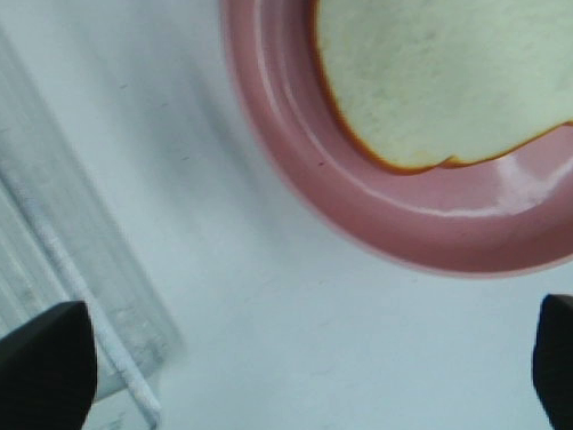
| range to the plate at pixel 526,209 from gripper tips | 0.170 m |
